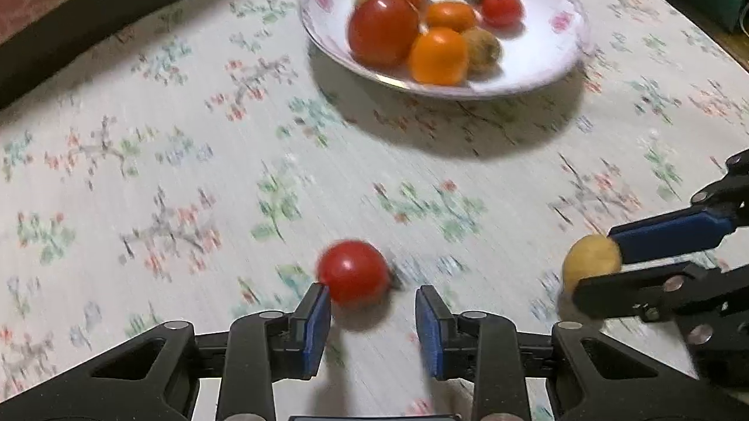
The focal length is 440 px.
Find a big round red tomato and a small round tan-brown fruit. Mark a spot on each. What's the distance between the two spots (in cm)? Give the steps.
Big round red tomato: pixel (352, 268), depth ≈ 16.3 cm
Small round tan-brown fruit: pixel (596, 254), depth ≈ 15.2 cm
Gap across the image ≈ 9.4 cm
Depth gap = 16.3 - 15.2 = 1.1 cm
Total distance = √(gap across the image² + depth gap²) = √(9.4² + 1.1²) = 9.5 cm
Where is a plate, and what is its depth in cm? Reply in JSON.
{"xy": [551, 43], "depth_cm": 24.6}
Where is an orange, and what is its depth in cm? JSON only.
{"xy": [440, 51], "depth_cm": 21.3}
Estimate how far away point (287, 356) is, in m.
0.104
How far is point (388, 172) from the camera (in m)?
0.217
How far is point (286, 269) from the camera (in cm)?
18.9
